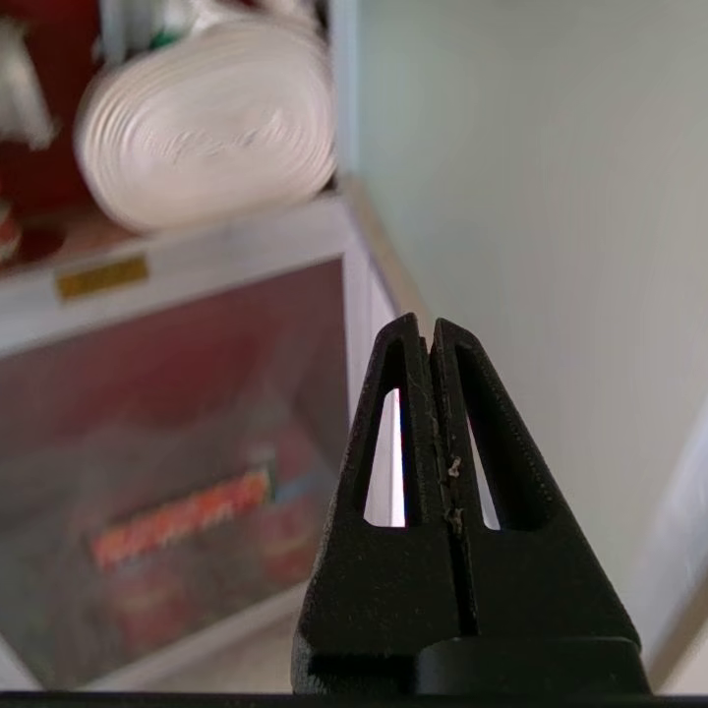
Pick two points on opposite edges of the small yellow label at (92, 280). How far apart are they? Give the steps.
Physical size ≈ 9.0 cm
Edges: (57, 289), (146, 267)
Apparent size = sqrt((146 - 57)^2 + (289 - 267)^2) = 92 px
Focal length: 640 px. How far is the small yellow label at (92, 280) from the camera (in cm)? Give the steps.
Distance = focal length * physical size / apparent size = 640 * 9.0 / 92 = 62.6 cm
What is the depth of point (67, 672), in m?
1.005
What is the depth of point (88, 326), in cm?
68.6
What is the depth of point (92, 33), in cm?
66.0
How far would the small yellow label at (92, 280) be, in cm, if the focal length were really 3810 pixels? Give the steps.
Distance = focal length * physical size / apparent size = 3810 * 9.0 / 92 = 372.7 cm
